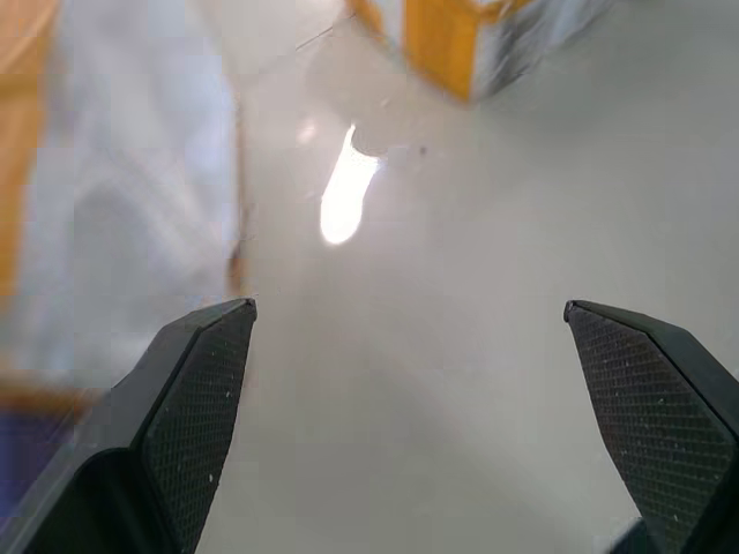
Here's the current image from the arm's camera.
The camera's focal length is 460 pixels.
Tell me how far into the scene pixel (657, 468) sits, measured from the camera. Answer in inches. 2.8
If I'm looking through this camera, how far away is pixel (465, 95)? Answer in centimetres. 33.0
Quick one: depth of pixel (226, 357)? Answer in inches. 3.4
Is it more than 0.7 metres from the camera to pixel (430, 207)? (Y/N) N
